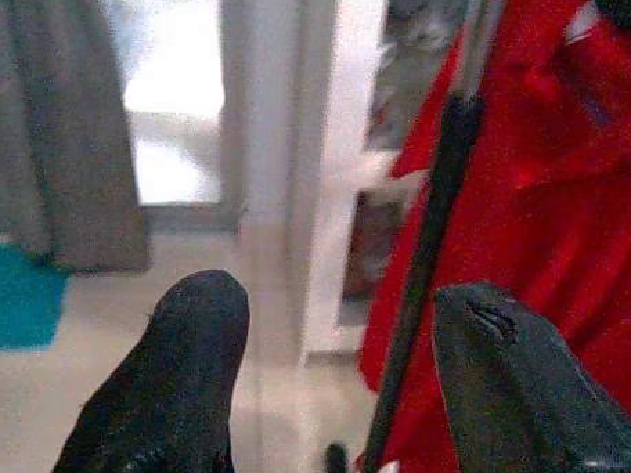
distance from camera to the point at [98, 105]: 37 in
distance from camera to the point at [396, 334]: 20 in
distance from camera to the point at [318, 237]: 35 in
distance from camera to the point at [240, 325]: 4 in
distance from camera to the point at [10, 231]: 42 in
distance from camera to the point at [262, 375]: 41 in
